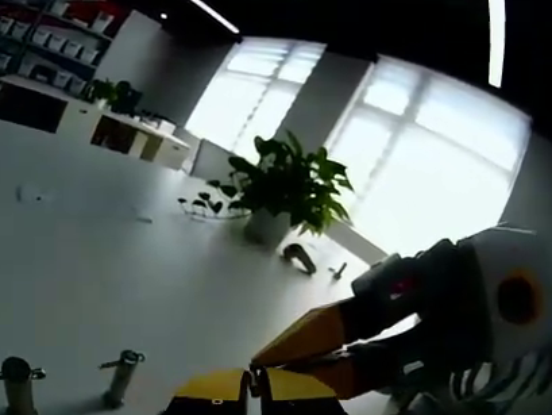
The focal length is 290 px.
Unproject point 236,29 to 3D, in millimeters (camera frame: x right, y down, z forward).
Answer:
(-514, -2726, 3695)

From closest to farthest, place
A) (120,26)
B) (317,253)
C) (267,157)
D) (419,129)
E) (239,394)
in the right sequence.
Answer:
(239,394), (267,157), (317,253), (419,129), (120,26)

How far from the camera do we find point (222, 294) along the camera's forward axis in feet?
1.499

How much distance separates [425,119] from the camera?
92.33 inches

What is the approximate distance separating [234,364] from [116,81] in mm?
5465

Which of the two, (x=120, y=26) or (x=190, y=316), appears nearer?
(x=190, y=316)

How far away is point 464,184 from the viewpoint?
2.054 metres

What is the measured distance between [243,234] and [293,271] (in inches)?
7.73

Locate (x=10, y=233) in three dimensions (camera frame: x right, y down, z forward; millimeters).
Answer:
(-346, 20, 251)

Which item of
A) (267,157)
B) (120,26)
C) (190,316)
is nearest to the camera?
(190,316)

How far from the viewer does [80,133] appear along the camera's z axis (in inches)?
88.38

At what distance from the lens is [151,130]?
2973mm

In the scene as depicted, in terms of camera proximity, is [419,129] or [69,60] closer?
[419,129]

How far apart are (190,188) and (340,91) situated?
2303 millimetres

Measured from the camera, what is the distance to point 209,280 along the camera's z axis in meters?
0.477

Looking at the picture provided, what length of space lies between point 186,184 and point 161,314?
86.7 centimetres

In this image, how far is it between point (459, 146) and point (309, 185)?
205.9 cm

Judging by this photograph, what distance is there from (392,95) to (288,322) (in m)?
2.733

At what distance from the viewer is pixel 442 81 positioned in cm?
230.6

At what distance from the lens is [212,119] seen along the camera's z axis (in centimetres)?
390.0

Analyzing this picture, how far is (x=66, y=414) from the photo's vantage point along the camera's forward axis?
0.125 meters

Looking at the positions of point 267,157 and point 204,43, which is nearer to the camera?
point 267,157

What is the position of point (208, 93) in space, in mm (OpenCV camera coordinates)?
(-995, -1777, 4086)
